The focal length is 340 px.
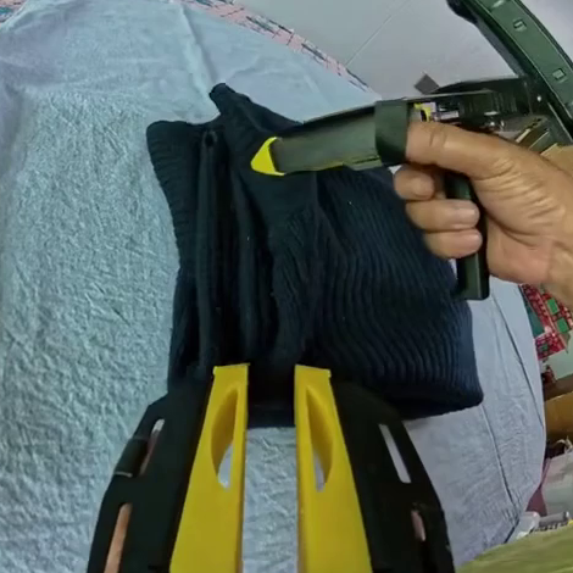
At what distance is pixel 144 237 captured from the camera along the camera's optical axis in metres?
0.225

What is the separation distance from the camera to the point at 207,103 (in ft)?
1.247

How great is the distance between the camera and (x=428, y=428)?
292 mm

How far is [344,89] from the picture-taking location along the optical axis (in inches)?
31.72

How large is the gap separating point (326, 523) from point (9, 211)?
0.777 feet

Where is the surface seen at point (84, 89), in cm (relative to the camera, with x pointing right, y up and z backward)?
(-18.2, 20.0, -27.6)

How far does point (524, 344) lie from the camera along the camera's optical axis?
0.641 m

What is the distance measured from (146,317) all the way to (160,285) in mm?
26

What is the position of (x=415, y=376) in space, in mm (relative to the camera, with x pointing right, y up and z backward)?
(103, -67, -259)

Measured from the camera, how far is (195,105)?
363mm

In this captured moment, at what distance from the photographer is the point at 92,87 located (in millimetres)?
284

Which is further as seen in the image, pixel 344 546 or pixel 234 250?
pixel 234 250

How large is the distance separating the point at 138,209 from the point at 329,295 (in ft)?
0.494

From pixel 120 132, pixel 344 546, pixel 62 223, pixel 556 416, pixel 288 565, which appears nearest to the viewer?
pixel 344 546

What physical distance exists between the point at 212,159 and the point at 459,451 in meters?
0.357

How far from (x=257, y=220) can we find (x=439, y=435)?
0.258 m

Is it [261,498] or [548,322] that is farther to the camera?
[548,322]

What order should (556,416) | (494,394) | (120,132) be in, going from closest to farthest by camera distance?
(120,132)
(494,394)
(556,416)

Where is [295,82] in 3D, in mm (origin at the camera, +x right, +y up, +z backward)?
(21, 393, -618)

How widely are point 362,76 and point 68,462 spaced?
161.2cm

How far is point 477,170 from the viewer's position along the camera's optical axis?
17.0 cm

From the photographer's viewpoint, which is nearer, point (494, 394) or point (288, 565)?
point (288, 565)

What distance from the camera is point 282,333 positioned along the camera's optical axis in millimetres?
205
